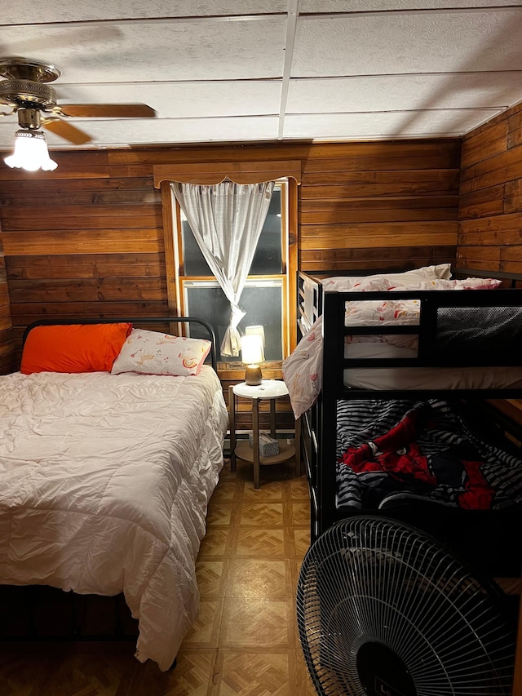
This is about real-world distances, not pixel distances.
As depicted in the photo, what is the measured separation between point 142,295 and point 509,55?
262 cm

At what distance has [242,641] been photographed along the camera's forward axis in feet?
6.40

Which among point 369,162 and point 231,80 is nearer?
point 231,80

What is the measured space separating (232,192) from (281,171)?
36 cm

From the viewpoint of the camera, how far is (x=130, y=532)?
164cm

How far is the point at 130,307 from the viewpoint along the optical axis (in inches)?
143

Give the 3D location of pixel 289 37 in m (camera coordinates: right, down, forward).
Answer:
(0.09, -1.01, 1.62)

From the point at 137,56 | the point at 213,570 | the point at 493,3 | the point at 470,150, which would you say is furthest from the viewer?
the point at 470,150

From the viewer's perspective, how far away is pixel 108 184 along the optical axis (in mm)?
3473

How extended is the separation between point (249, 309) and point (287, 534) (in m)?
1.61

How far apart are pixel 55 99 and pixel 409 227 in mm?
2334

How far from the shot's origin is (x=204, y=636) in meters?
1.98

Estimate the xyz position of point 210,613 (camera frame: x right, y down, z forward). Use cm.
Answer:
(-21, 112, 211)

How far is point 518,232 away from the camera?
2521mm

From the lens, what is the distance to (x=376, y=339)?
5.60ft

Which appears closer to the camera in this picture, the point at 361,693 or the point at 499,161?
the point at 361,693

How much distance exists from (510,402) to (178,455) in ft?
5.32

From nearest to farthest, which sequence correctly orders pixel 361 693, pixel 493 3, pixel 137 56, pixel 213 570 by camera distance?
pixel 361 693
pixel 493 3
pixel 137 56
pixel 213 570

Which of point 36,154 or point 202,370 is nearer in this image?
point 36,154

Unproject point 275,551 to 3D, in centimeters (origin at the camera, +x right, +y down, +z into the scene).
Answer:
(7, 103, 252)

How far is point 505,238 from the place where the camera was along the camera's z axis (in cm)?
267

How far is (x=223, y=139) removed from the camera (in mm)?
3209

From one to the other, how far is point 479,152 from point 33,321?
3.22 m
